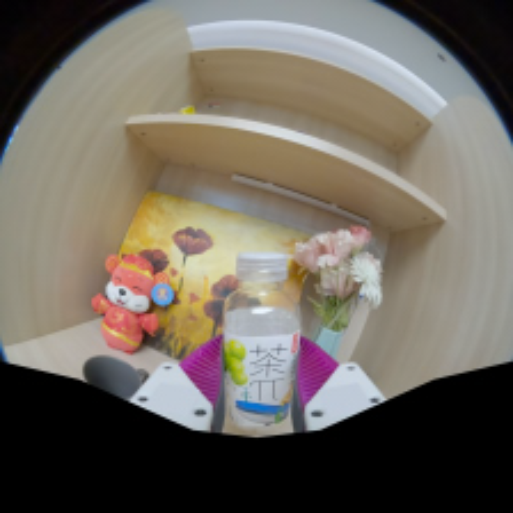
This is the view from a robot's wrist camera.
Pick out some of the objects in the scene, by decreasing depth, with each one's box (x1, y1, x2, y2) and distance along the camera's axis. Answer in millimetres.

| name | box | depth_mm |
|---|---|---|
| yellow flower painting | [119, 192, 309, 360] | 475 |
| light blue vase | [316, 327, 346, 360] | 371 |
| pink flower bouquet | [293, 227, 382, 332] | 361 |
| red plush toy | [92, 254, 174, 353] | 334 |

